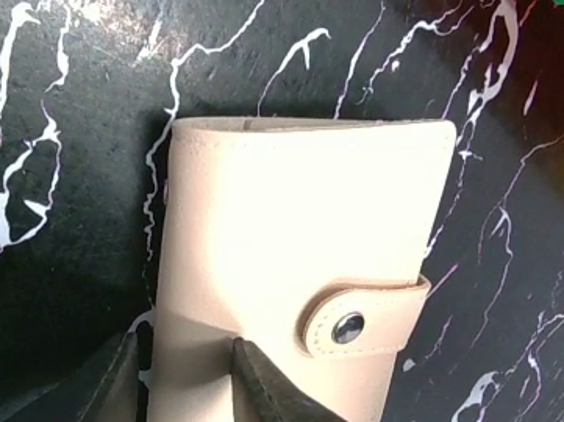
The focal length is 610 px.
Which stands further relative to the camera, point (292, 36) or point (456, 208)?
point (456, 208)

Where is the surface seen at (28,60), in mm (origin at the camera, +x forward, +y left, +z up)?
(110, 47, 28)

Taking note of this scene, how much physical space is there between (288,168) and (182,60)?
3.1cm

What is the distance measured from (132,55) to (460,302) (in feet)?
0.500

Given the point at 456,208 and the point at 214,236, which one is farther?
the point at 456,208

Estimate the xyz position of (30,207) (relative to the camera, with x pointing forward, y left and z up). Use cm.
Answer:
(11.9, 5.1, 0.1)

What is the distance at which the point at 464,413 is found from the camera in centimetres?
26.0

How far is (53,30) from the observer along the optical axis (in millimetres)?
112

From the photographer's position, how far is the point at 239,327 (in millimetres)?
142

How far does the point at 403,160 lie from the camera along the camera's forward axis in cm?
15.1

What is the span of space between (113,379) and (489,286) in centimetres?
16.5

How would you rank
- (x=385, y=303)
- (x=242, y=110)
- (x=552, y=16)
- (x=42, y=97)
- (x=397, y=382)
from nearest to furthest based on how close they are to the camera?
(x=42, y=97) → (x=242, y=110) → (x=385, y=303) → (x=552, y=16) → (x=397, y=382)

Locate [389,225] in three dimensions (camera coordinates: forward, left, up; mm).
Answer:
(157, -26, -4)

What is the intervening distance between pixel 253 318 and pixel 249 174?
0.120 feet

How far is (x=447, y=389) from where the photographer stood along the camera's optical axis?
244 mm

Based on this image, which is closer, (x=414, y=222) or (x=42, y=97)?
(x=42, y=97)

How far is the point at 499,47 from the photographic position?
0.616 feet

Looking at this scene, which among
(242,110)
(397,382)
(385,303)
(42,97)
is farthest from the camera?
(397,382)

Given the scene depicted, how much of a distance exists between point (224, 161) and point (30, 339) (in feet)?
0.193

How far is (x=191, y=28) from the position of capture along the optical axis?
0.128 metres

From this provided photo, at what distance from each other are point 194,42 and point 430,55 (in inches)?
2.79

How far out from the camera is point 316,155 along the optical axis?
135 millimetres

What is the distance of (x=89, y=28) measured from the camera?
0.116 metres
